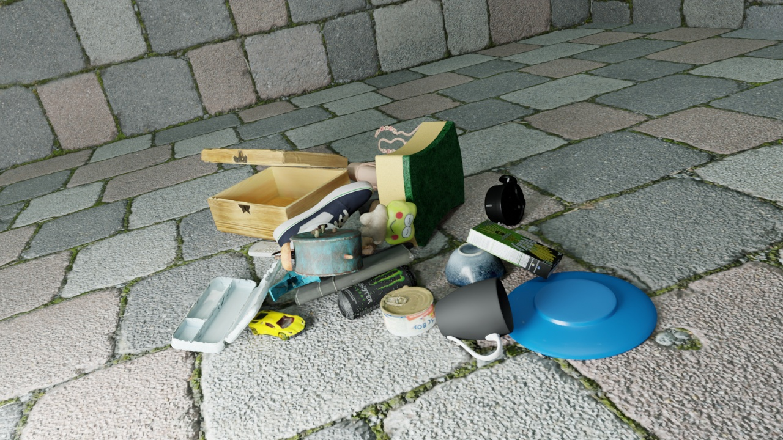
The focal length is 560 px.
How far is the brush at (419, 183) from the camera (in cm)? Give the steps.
Edges: (423, 122), (423, 246)
True size across the view ≈ 26.2 cm
Apparent size = 246 − 122 = 124 px
Depth = focal length × true size ÷ apparent size = 560 × 26.2 ÷ 124 = 118.3 cm
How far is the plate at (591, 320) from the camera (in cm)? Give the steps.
Edges: (511, 313), (656, 313)
True size across the view ≈ 21.9 cm
Apparent size = 656 − 511 = 145 px
Depth = focal length × true size ÷ apparent size = 560 × 21.9 ÷ 145 = 84.6 cm
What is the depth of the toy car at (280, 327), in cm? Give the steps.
Edges: (251, 320), (303, 329)
True size across the view ≈ 8.8 cm
Apparent size = √((303 − 251)² + (329 − 320)²) = 53 px
Depth = focal length × true size ÷ apparent size = 560 × 8.8 ÷ 53 = 93.0 cm
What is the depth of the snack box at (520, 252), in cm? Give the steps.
Edges: (472, 228), (555, 267)
True size across the view ≈ 15.9 cm
Apparent size = √((555 − 472)² + (267 − 228)²) = 92 px
Depth = focal length × true size ÷ apparent size = 560 × 15.9 ÷ 92 = 96.8 cm
